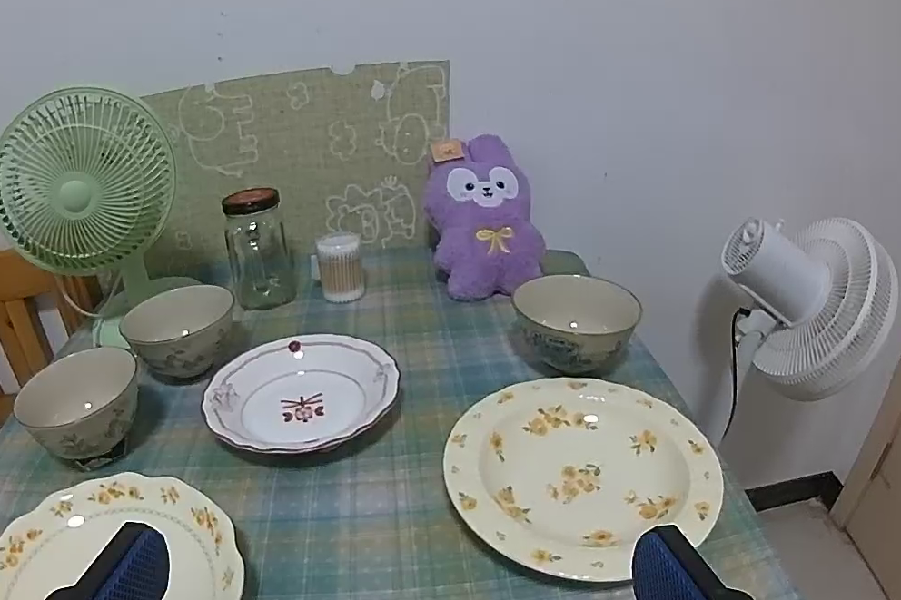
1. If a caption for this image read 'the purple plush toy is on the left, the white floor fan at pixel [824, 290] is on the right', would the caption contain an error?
no
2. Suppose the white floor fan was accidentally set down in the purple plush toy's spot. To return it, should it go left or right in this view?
right
